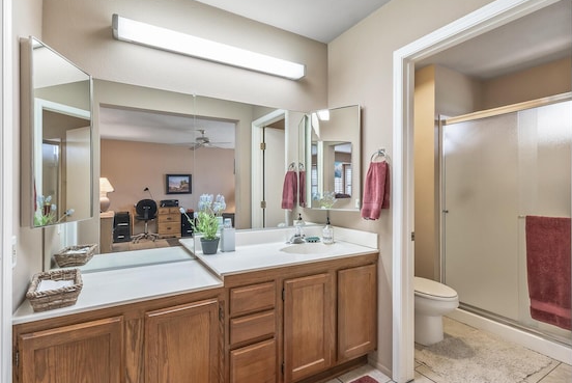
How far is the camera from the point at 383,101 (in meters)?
1.92

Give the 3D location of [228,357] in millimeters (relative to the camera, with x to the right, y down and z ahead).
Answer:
(-293, 854, 1459)

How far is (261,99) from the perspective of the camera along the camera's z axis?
220 cm

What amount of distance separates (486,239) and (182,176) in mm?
2731

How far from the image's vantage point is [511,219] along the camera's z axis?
239cm

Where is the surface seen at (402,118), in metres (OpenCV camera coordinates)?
(0.76, -0.47, 1.77)

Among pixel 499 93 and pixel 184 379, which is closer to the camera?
pixel 184 379

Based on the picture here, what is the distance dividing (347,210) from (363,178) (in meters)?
0.29

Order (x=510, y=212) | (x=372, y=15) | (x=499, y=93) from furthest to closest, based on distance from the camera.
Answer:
1. (x=499, y=93)
2. (x=510, y=212)
3. (x=372, y=15)

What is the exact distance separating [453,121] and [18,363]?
136 inches

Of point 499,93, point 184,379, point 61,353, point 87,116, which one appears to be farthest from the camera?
point 499,93

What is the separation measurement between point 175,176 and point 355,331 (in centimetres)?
161

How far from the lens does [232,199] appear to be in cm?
208

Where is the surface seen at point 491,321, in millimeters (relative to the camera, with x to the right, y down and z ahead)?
(1847, 1159, 2413)

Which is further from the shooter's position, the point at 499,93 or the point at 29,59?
the point at 499,93

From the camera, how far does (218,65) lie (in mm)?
2013

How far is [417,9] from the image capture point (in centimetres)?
170

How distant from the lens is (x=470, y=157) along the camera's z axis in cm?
268

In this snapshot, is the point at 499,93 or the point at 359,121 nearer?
the point at 359,121

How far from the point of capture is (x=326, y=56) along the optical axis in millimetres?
2463

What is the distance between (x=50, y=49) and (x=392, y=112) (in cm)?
188

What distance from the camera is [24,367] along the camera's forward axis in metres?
1.08

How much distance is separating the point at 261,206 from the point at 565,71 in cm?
304
